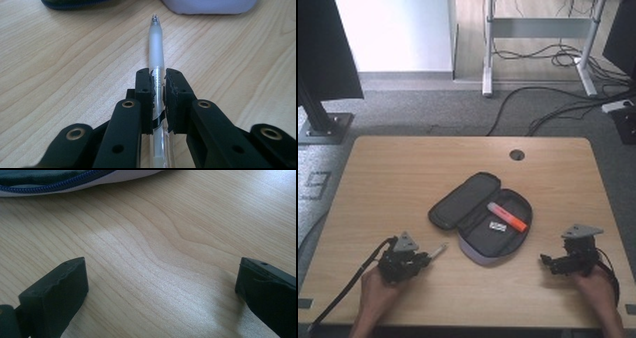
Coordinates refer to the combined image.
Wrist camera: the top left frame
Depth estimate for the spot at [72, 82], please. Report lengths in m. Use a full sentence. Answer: The spot at [72, 82] lies at roughly 0.119 metres from the camera.
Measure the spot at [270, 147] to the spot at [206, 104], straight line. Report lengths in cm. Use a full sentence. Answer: A string stretched from the spot at [270, 147] to the spot at [206, 104] would measure 3.0 centimetres.
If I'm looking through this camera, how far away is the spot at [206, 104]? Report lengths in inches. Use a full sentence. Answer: In camera coordinates, the spot at [206, 104] has a depth of 3.0 inches.
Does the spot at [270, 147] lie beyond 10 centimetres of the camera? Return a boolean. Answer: false
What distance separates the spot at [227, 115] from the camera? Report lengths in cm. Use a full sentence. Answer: From the viewpoint of this photo, the spot at [227, 115] is 12.0 centimetres away.
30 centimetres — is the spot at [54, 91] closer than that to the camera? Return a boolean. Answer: true
